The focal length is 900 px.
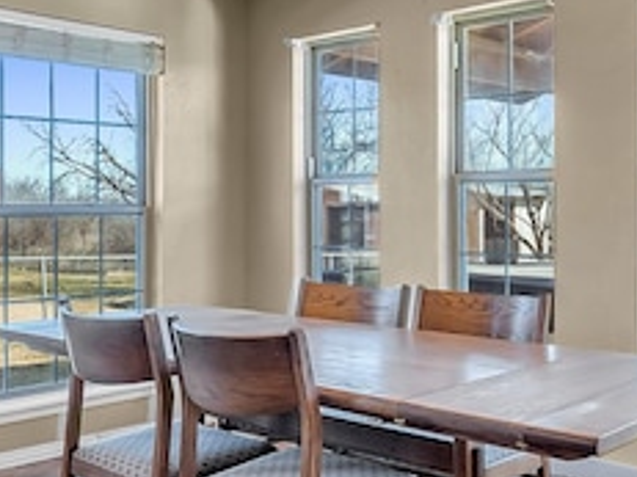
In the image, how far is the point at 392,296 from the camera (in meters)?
3.26

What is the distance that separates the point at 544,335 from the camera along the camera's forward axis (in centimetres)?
283

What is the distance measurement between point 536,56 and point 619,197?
29.4 inches

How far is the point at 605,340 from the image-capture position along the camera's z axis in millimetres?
3526

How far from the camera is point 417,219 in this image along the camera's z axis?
13.7ft

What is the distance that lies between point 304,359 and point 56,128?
2644mm

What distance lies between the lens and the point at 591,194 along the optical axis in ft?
11.7

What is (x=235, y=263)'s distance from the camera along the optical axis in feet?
16.3

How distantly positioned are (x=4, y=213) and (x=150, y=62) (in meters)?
1.06

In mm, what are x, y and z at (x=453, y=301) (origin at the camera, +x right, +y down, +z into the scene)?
(459, 212, 3061)

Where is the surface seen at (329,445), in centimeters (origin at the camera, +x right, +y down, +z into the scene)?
(3, 62, 273)

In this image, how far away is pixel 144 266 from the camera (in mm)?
4615

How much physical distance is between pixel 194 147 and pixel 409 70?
4.13ft

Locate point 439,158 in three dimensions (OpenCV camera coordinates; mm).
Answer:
(554, -369, 4095)

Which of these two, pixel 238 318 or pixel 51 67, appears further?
pixel 51 67

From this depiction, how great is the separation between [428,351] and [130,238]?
2.38m

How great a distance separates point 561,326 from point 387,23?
166cm

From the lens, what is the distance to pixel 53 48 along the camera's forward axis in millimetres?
4125

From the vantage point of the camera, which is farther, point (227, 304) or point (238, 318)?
point (227, 304)

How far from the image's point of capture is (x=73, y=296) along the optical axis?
4.33 metres
